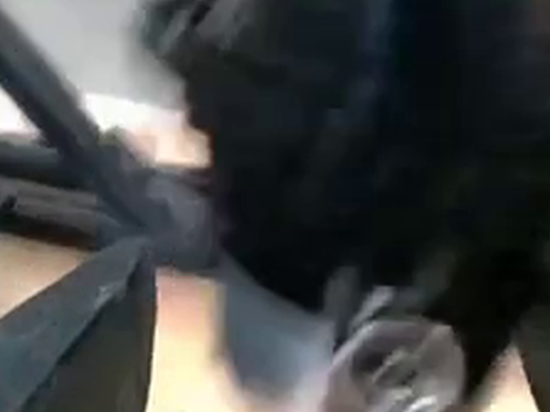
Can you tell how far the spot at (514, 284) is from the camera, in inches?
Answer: 3.9 in
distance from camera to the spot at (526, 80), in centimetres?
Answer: 8.8 cm
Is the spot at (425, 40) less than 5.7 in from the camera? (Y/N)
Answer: Y
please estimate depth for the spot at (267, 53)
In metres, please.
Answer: 0.089 m
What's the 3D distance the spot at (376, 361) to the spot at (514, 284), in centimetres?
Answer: 1.9 cm
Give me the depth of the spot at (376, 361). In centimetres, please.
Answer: 10.0 cm
